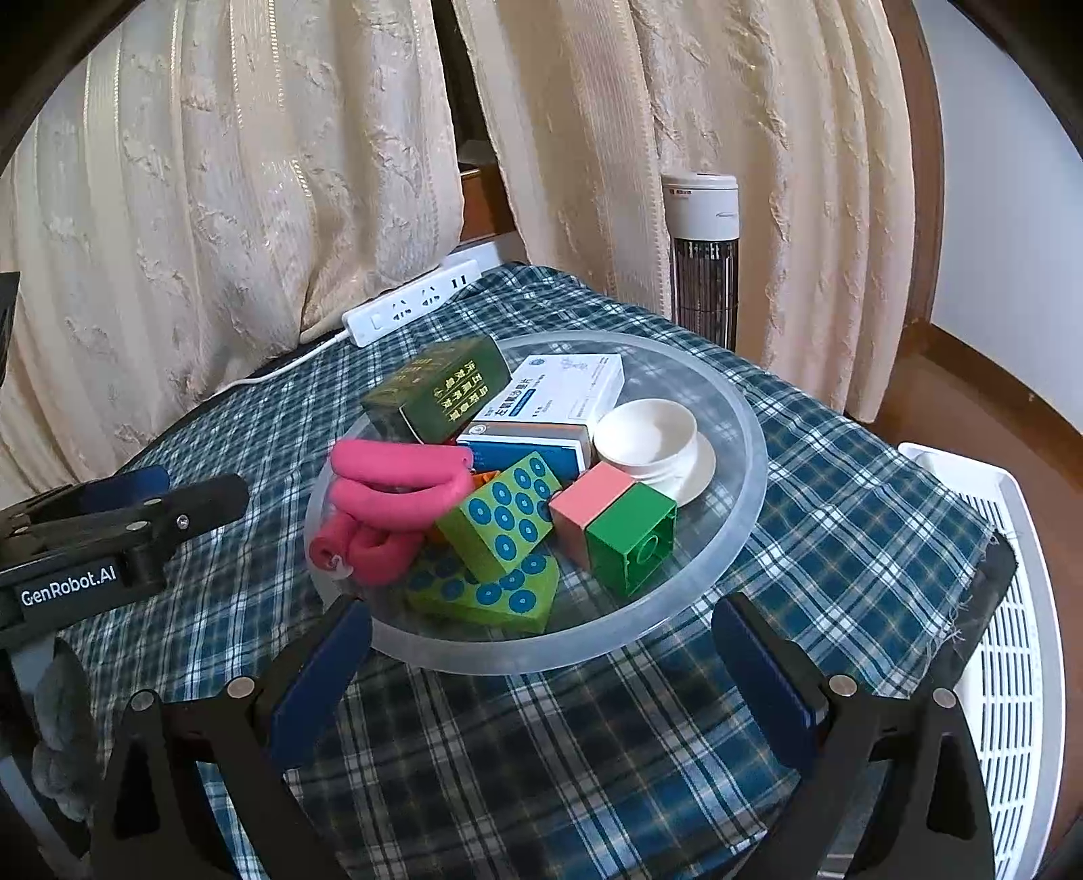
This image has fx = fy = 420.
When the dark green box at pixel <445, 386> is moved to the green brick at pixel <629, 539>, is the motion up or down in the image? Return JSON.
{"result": "down"}

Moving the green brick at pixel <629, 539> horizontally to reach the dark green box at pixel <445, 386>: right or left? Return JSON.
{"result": "left"}

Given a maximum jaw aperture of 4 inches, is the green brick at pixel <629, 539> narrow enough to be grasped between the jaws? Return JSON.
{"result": true}

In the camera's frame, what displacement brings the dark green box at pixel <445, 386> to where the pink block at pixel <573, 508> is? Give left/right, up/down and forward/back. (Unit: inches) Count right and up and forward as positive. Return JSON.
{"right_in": 2.4, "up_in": -2.2, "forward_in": -1.8}

